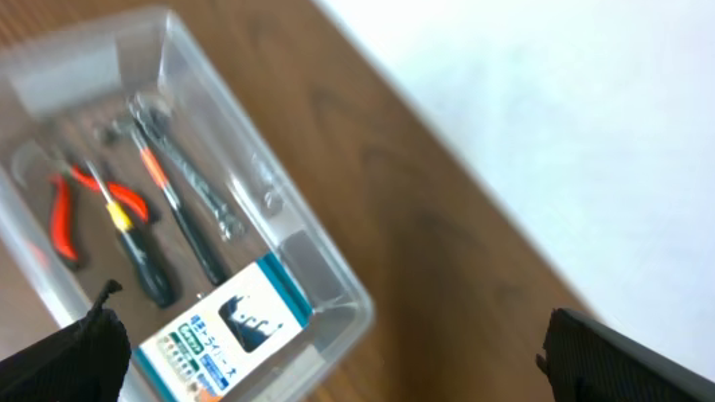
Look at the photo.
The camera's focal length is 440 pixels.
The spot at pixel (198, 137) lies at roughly 42.3 cm from the camera.
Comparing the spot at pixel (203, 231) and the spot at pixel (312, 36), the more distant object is the spot at pixel (312, 36).
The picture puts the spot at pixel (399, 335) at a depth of 46.9 cm.
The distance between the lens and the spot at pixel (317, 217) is 46.0 cm.
